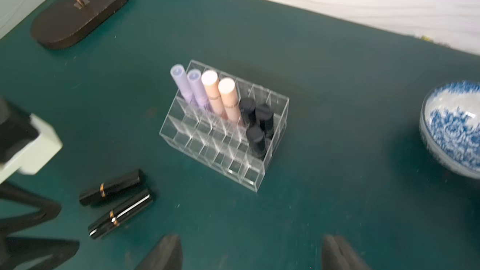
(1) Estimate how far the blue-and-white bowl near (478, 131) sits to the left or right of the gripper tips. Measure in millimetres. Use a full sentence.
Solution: The lateral shift required before the jaws line up with the blue-and-white bowl near (478, 131) is 290 mm to the right.
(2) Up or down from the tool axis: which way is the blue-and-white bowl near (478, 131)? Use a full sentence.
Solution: In the gripper's own frame, pointing straight at the blue-and-white bowl near (478, 131) requires the gripper to move down.
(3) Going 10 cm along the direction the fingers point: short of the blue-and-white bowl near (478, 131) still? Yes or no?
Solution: Yes
